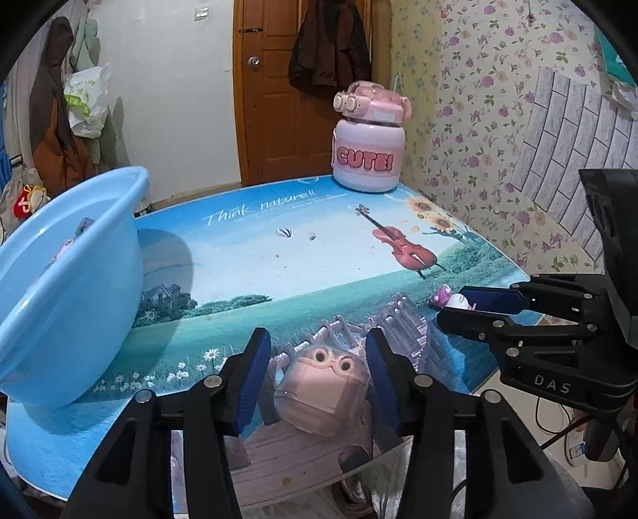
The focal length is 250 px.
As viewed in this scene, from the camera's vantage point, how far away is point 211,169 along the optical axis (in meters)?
1.39

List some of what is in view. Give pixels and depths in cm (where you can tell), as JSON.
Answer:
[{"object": "picture-printed tabletop", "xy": [259, 256], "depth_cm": 21.7}, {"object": "light blue basin", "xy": [72, 288]}, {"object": "pink round-eyed toy", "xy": [323, 391], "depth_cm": 9.9}]

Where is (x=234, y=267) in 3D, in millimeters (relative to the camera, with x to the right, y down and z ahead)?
(-73, -3, 204)

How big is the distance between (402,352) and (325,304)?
0.211ft

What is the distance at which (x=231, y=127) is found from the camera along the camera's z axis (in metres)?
1.27

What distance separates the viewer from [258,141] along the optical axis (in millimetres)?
1376

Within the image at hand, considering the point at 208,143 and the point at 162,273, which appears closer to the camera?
the point at 162,273

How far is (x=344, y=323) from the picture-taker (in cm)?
16.3

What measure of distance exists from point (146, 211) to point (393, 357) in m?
1.64

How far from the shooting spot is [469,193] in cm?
101.5

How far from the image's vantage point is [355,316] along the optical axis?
167mm

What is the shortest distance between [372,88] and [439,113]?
111.9 centimetres

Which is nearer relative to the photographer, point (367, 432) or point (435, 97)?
point (367, 432)

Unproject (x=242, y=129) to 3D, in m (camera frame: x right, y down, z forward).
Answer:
(-0.469, -0.872, 1.287)

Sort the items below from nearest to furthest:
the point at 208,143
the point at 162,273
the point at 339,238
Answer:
1. the point at 162,273
2. the point at 339,238
3. the point at 208,143

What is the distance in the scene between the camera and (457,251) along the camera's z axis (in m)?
0.23

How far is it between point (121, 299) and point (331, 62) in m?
1.49

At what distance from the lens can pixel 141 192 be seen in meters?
0.11
